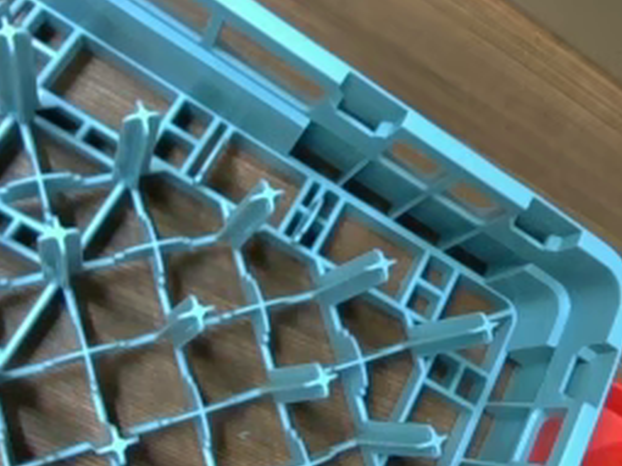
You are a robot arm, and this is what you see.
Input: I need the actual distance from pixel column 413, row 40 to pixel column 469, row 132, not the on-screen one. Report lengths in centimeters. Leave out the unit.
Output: 6.3
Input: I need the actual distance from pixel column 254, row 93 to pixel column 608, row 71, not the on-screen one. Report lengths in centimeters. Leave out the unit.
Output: 25.4
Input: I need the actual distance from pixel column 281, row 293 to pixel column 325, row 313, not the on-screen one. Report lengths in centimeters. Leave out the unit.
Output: 2.3
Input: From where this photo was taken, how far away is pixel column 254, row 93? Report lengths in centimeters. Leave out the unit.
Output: 36.6
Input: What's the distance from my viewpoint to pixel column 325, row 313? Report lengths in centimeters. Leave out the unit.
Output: 39.7
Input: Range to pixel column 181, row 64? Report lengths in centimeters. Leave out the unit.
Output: 37.7
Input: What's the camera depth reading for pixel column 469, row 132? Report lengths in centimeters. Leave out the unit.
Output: 46.0
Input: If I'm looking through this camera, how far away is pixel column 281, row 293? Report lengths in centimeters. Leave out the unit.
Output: 39.5
